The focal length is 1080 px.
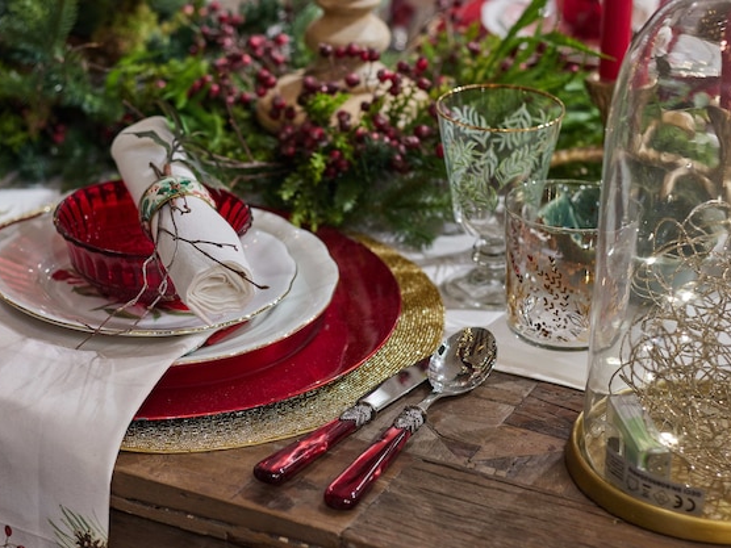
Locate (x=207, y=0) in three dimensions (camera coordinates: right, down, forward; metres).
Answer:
(-0.23, -0.41, 1.60)

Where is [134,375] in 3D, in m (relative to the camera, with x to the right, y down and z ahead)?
(-0.17, 0.07, 0.78)

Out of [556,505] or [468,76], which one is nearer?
[556,505]

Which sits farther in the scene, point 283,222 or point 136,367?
point 283,222

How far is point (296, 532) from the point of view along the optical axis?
68 cm

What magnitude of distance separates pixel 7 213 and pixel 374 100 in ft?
1.37

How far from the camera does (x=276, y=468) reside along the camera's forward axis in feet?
2.32

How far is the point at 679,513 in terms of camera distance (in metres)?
0.67

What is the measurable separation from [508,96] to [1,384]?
537mm

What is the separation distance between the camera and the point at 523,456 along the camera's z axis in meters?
0.75

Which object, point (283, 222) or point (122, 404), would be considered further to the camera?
point (283, 222)

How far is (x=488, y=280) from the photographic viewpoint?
102 cm

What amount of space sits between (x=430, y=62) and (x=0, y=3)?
553 millimetres

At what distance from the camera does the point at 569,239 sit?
0.87 m

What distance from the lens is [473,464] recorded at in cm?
74

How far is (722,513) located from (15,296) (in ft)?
1.79

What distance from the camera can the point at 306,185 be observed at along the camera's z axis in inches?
43.8

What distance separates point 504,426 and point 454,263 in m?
0.31

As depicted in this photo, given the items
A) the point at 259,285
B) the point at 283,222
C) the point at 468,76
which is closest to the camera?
the point at 259,285

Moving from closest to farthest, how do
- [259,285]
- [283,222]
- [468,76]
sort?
[259,285], [283,222], [468,76]

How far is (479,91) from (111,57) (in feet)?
2.11

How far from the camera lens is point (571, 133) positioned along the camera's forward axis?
125cm

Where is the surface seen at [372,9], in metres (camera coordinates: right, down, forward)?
(0.01, -0.31, 1.25)
